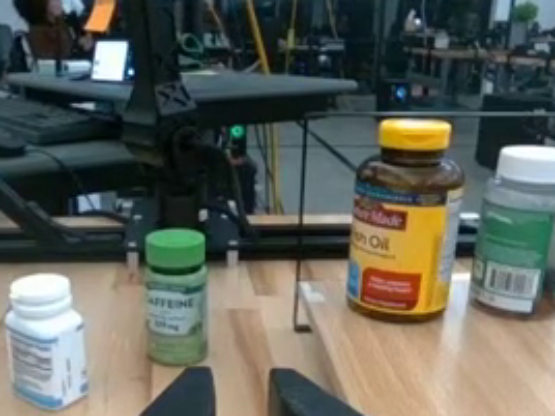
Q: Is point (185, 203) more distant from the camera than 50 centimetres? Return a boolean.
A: true
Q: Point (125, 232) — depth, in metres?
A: Estimated at 0.758 metres.
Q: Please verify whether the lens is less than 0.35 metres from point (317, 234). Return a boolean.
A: false
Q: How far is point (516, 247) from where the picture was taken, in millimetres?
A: Close to 488 millimetres.
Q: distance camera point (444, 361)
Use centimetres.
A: 43.4 centimetres, roughly.
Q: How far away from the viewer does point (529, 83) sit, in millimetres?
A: The depth is 4545 millimetres.
